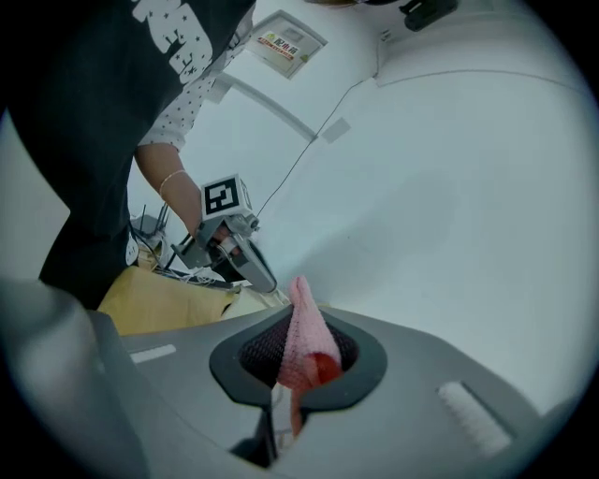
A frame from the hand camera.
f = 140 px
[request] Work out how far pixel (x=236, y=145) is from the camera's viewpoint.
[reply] Approximately 77.0 centimeters.
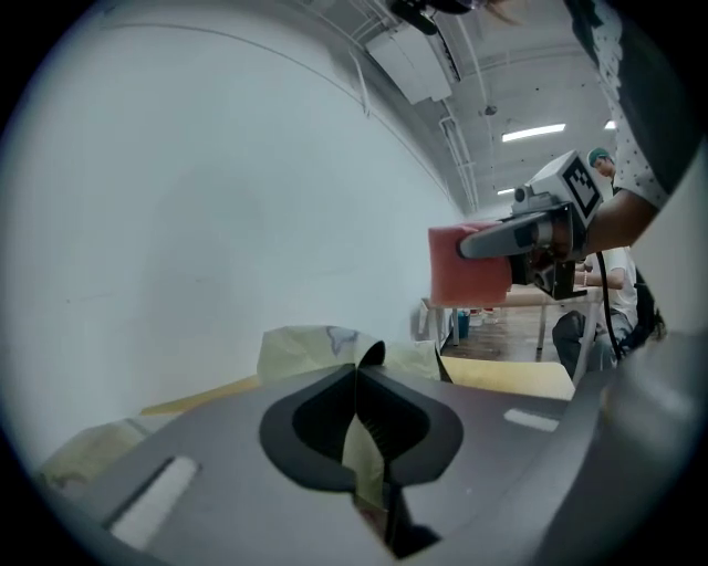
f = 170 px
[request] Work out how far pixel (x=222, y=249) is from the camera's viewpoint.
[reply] Approximately 33.4 centimeters.
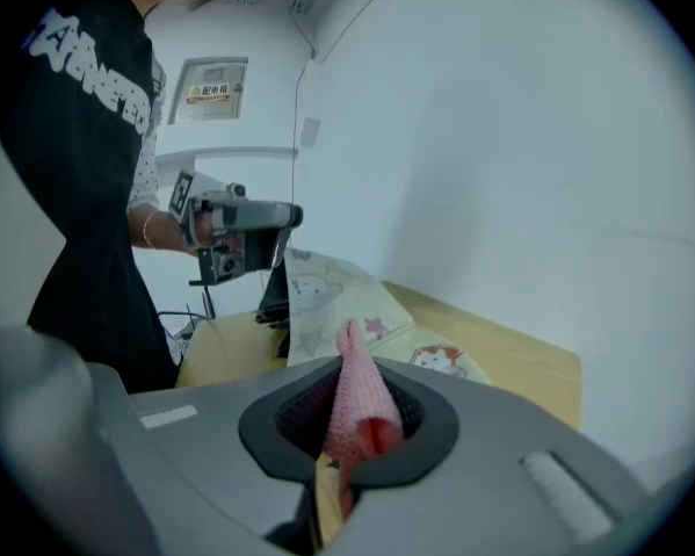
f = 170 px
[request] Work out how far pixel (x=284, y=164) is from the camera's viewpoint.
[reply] Approximately 101.0 centimeters.
